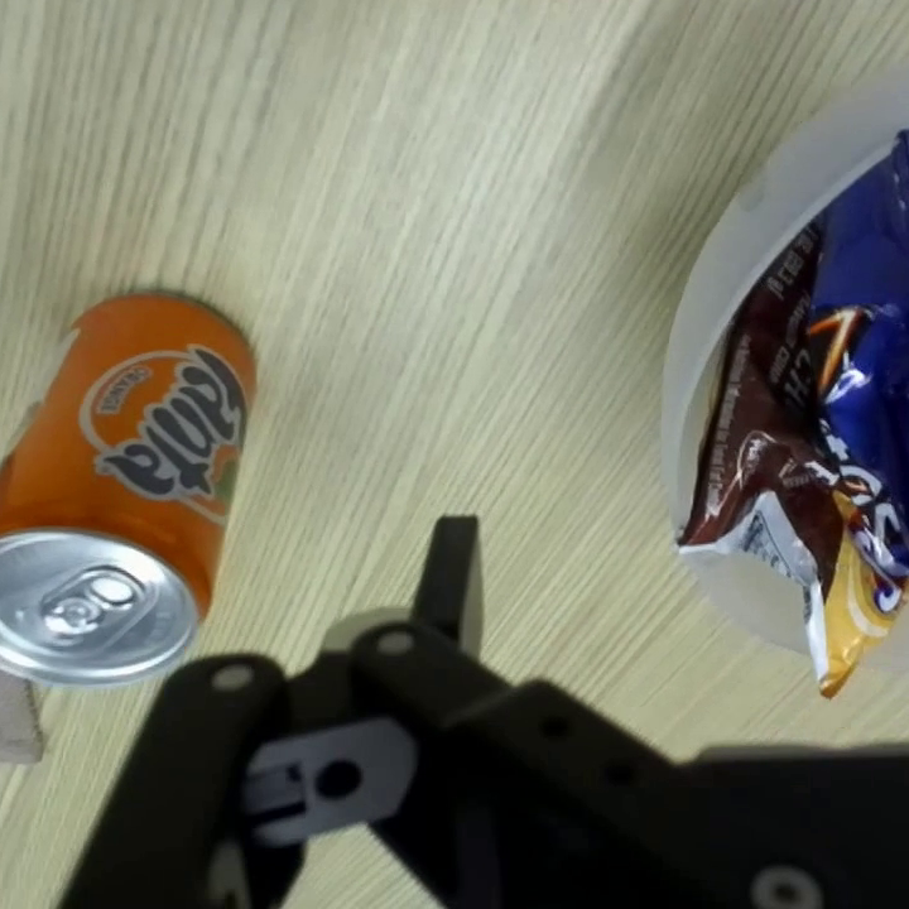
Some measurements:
Check the length of the orange Fanta can at (130,455).
11.4cm
Estimate the orange Fanta can at (130,455)'s real width, not how big it looks in the image.
5.5cm
Do you think the orange Fanta can at (130,455) or the yellow bag at (859,611) is closer to the camera?
the orange Fanta can
Judging from the image, how far is the orange Fanta can at (130,455) from the yellow bag at (859,611)?
19.9cm
What's the distance to the brown bag at (764,469) from the camera position?
24.6cm
